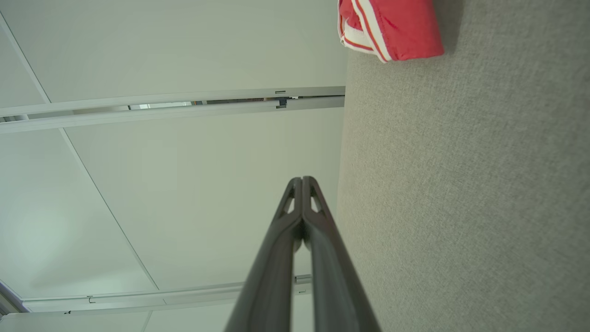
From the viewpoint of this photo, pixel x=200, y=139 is 794 mm away.
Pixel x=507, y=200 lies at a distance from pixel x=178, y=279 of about 1341 mm.
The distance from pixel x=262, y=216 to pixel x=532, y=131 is 952 mm.
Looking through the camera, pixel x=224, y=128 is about 788 mm away.
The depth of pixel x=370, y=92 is 297 mm.
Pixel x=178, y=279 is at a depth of 1127 mm.
